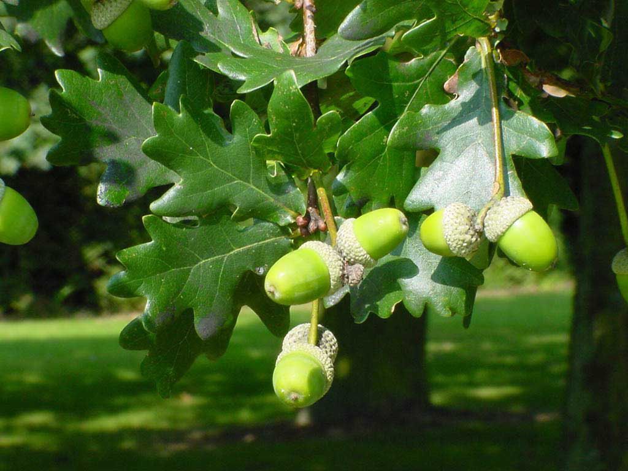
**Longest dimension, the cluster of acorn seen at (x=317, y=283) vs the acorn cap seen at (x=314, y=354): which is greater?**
cluster of acorn

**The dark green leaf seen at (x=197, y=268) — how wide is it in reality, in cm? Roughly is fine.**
4

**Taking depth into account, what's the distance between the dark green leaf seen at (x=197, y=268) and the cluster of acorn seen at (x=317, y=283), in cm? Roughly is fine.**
6

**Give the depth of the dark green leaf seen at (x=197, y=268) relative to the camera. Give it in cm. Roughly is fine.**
45

